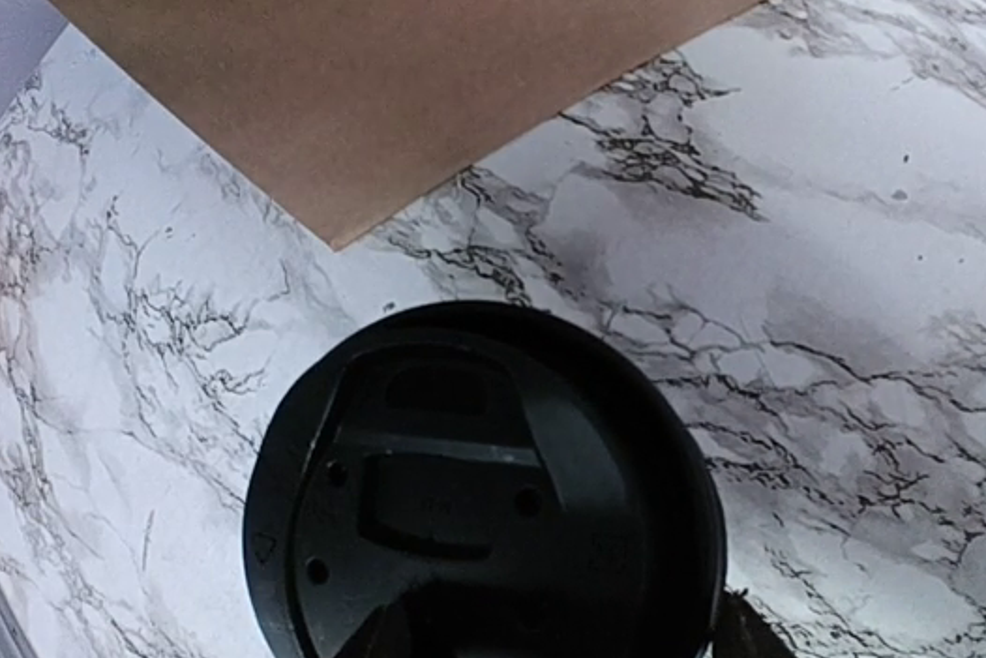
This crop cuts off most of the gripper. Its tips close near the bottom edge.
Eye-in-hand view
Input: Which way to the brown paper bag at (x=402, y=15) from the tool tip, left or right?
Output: I'm going with left.
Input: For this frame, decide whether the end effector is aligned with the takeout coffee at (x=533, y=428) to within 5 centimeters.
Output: Yes.
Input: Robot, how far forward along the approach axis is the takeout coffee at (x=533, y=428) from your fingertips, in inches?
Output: About 0.7 inches.
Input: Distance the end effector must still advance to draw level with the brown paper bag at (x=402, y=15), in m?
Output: Around 0.148 meters to go.
